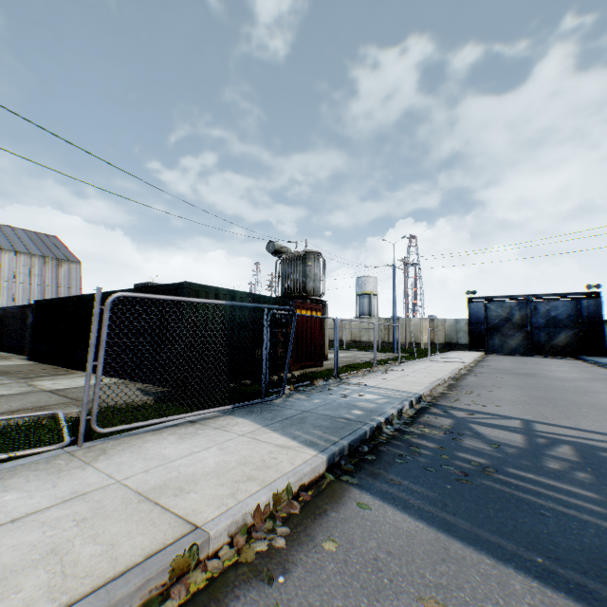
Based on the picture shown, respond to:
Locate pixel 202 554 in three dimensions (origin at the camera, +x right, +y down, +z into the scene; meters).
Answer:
(-0.79, 1.97, 2.38)

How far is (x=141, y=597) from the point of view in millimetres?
1988

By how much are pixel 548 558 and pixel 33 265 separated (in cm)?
5374

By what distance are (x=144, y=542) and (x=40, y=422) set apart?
483 cm

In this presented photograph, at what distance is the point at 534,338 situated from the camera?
102 feet

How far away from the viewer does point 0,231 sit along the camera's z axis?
1689 inches

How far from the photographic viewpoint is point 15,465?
3.58 meters

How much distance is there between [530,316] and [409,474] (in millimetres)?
35226

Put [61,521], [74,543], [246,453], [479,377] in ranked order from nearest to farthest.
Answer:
[74,543] < [61,521] < [246,453] < [479,377]

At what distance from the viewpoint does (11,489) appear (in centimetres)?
304

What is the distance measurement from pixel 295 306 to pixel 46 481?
1020 centimetres

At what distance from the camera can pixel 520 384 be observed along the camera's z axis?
38.8 feet

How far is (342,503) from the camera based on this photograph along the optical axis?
3279 millimetres

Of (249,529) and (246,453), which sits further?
(246,453)

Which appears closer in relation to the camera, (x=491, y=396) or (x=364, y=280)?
(x=491, y=396)

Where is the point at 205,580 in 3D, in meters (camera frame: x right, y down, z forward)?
(-0.72, 2.03, 2.22)

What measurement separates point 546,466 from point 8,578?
5904 millimetres

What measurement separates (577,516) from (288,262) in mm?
16751

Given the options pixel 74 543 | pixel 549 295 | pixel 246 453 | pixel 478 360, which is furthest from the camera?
pixel 549 295

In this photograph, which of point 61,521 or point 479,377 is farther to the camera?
point 479,377

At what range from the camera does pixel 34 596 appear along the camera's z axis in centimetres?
184

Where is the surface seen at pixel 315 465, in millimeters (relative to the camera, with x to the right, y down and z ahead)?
(148, 2024, 3799)

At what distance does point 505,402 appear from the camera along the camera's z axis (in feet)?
27.9
